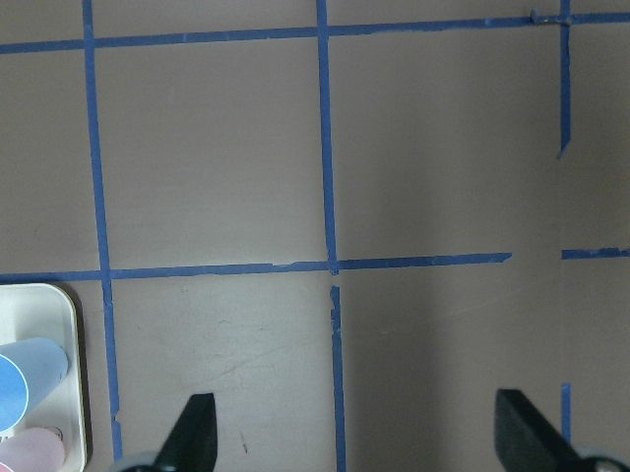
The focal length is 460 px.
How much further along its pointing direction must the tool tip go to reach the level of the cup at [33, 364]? 25.5 cm.
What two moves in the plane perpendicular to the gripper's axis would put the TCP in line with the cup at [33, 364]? Left: 28.0 cm, down: 9.1 cm.
